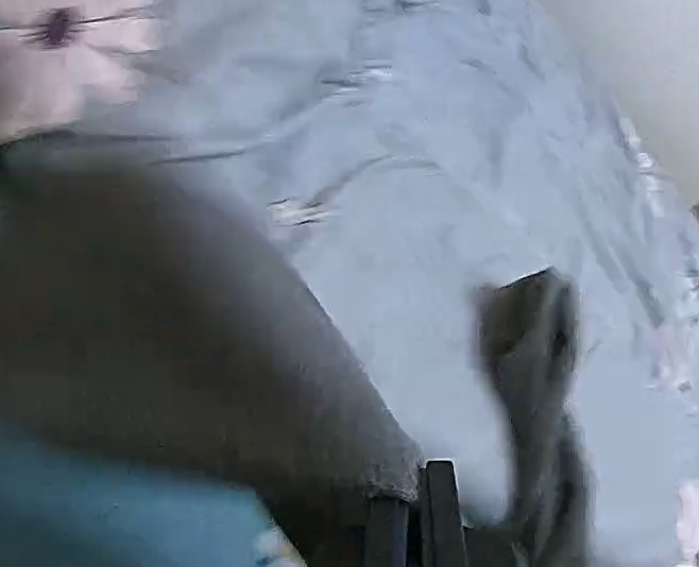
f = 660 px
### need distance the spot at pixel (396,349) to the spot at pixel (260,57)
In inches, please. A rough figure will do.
10

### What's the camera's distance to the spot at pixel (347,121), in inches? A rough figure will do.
24

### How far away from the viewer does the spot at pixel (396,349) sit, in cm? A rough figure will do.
52

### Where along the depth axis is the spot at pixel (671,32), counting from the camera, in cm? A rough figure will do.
147

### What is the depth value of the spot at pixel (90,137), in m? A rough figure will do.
0.37

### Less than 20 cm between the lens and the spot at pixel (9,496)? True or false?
False.

